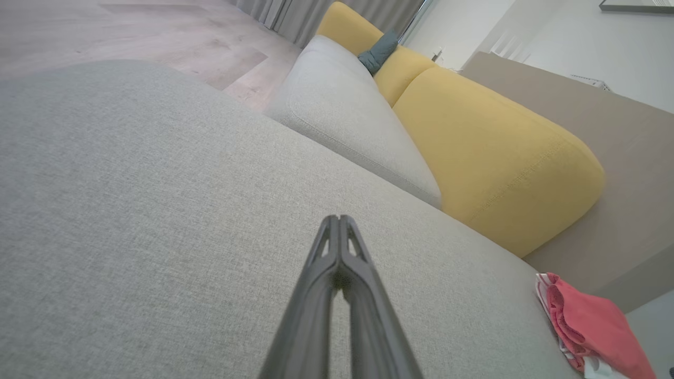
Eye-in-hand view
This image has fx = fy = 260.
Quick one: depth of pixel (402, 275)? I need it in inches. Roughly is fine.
11 inches

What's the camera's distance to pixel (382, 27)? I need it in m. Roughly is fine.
3.21 metres

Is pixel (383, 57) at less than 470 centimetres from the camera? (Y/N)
Y

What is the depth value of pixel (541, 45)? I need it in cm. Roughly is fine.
152 centimetres

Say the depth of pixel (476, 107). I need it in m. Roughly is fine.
0.92 metres

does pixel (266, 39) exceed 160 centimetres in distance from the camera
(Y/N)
Y

